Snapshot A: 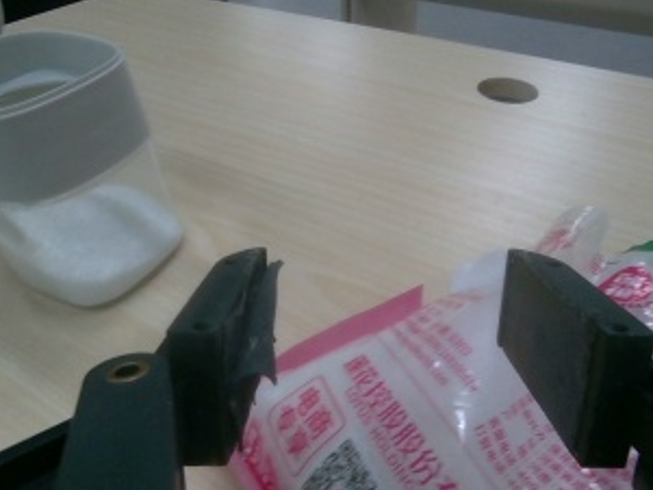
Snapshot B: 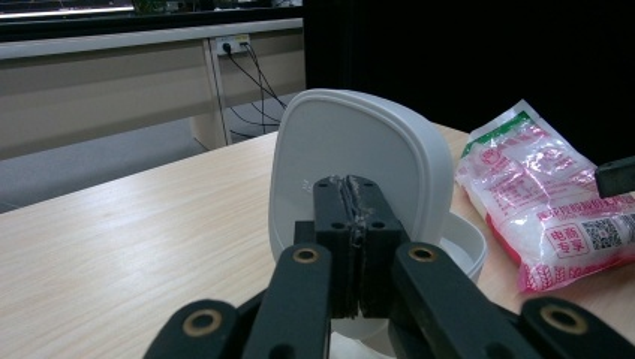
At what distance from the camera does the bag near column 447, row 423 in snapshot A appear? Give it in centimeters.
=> The camera is 12.4 centimeters from the bag near column 447, row 423 in snapshot A.
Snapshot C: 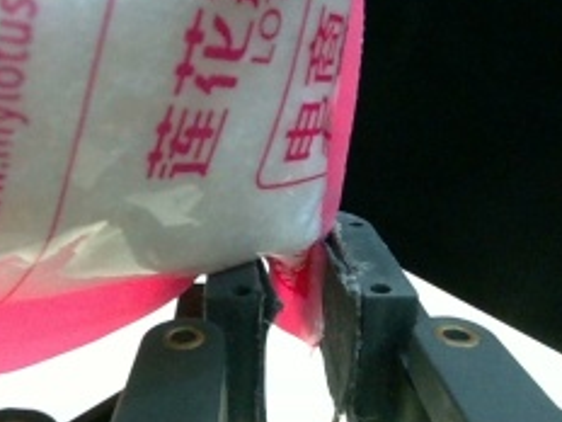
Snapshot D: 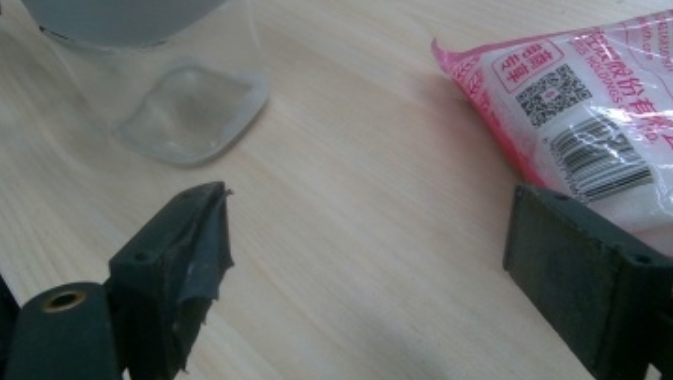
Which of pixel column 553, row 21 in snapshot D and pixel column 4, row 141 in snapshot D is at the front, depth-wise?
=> Pixel column 4, row 141 in snapshot D is in front.
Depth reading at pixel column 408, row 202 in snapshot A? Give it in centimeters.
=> Roughly 28.5 centimeters.
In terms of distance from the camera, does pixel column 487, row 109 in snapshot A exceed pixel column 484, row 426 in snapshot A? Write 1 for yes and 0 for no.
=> 1
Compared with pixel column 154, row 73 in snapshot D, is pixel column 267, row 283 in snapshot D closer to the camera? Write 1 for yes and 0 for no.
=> 1
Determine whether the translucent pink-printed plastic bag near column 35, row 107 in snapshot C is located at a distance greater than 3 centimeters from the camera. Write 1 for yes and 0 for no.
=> 1
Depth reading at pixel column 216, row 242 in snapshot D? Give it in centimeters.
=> 8.9 centimeters.
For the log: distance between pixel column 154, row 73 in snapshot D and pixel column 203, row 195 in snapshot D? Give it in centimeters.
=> roughly 18.2 centimeters
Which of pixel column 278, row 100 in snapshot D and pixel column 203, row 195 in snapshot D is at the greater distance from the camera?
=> That's pixel column 278, row 100 in snapshot D.
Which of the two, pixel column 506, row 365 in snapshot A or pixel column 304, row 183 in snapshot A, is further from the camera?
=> Pixel column 304, row 183 in snapshot A is deeper.
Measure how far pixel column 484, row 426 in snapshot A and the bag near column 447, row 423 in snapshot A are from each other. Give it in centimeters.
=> Just about 1.0 centimeters.
